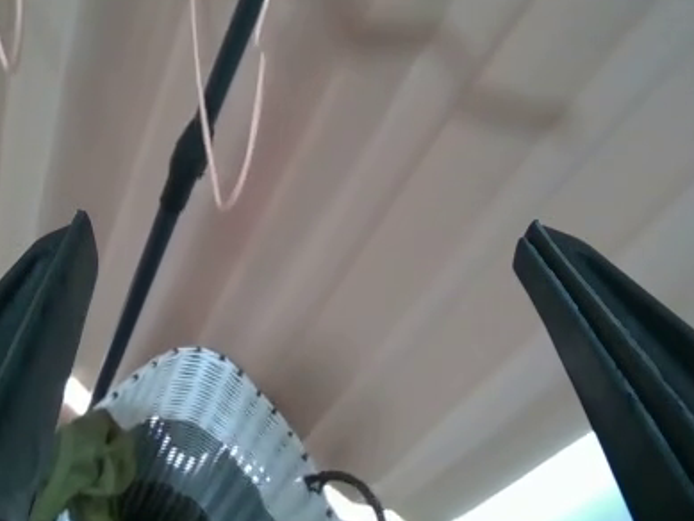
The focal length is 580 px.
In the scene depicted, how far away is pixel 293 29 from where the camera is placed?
2.289 feet

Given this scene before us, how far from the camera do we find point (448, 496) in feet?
3.930

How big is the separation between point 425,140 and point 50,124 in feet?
1.697

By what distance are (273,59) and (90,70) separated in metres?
0.238

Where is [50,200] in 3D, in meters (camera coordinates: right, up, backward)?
(-0.452, 0.092, -0.836)

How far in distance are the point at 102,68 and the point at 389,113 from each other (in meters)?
0.378

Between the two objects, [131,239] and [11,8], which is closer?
[11,8]

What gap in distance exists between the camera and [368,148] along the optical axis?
82.1 centimetres

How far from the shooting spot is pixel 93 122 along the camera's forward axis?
0.757 m

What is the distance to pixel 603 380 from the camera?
0.167 m

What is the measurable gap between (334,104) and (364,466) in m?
0.825

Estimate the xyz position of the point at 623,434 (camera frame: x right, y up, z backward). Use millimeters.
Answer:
(66, -42, -149)

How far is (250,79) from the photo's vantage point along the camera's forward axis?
28.96 inches

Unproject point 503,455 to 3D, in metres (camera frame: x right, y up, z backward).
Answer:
(0.285, -0.362, -1.116)

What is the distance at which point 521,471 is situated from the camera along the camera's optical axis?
109.7 cm

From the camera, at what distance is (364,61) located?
735 millimetres

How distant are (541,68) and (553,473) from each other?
28.26 inches

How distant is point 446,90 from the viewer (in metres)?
0.775

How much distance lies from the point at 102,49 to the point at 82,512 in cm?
53.9
